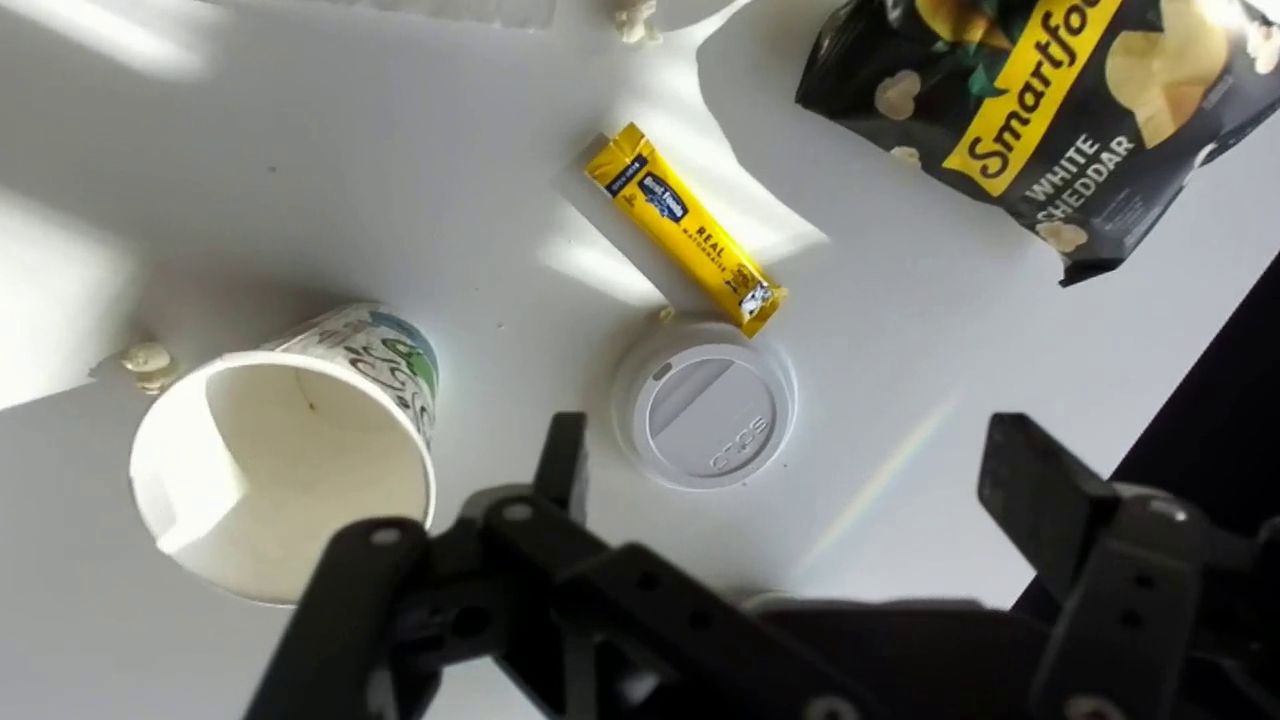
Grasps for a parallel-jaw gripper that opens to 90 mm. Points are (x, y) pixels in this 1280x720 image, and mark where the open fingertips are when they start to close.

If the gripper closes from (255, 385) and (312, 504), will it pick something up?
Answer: No

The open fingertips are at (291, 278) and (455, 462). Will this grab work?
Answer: No

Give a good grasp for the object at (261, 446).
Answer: [[224, 326], [338, 553]]

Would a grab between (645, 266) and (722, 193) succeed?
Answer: Yes

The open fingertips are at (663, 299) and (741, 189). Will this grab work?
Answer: Yes

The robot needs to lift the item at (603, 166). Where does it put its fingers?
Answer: [[650, 274], [728, 197]]

